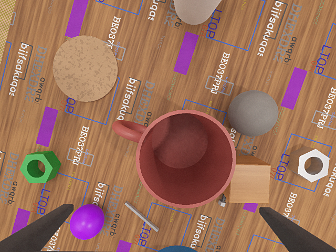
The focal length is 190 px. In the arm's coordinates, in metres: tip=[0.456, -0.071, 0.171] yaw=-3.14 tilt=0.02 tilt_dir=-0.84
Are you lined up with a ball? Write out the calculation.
Ball: pixel (253, 113)
Where the gripper would land: (169, 150)
Gap right in the image ≈ 0.092 m
Gap up in the image ≈ 0.054 m
Image right, in the arm's axes = (cos(yaw), sin(yaw)) = (cos(-3.14), sin(-3.14)) = (-1.000, -0.002)
Image up, in the arm's axes = (-sin(yaw), cos(yaw)) = (0.002, -1.000)
Move = gap right × image right + gap up × image up = 0.092 × (-1.000, -0.002) + 0.054 × (0.002, -1.000) = (-0.092, -0.054) m
New position = tip + move = (0.456, -0.071) + (-0.092, -0.054) = (0.364, -0.125) m
Length of the move = √((-0.092)² + (-0.054)²) = 0.107 m
Lined up (within 0.02 m)? 0.107 ≥ 0.02, so no
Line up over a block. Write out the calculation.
Block: pixel (249, 181)
Where the gripper would land: (169, 150)
Gap right in the image ≈ 0.096 m
Gap up in the image ≈ -0.026 m
Image right, in the arm's axes = (cos(yaw), sin(yaw)) = (cos(-3.14), sin(-3.14)) = (-1.000, -0.002)
Image up, in the arm's axes = (-sin(yaw), cos(yaw)) = (0.002, -1.000)
Move = gap right × image right + gap up × image up = 0.096 × (-1.000, -0.002) + (-0.026) × (0.002, -1.000) = (-0.096, 0.026) m
New position = tip + move = (0.456, -0.071) + (-0.096, 0.026) = (0.360, -0.045) m
Length of the move = √((-0.096)² + 0.026²) = 0.099 m
Lined up before the move (within 0.02 m)? 0.099 ≥ 0.02, so no
